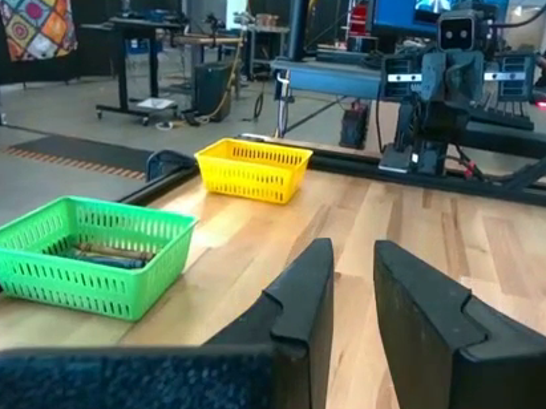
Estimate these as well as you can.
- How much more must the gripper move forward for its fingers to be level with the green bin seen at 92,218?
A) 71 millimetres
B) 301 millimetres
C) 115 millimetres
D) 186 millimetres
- B)
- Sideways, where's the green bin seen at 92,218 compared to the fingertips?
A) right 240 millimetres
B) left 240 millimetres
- B)
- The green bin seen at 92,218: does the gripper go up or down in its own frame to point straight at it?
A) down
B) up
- A)
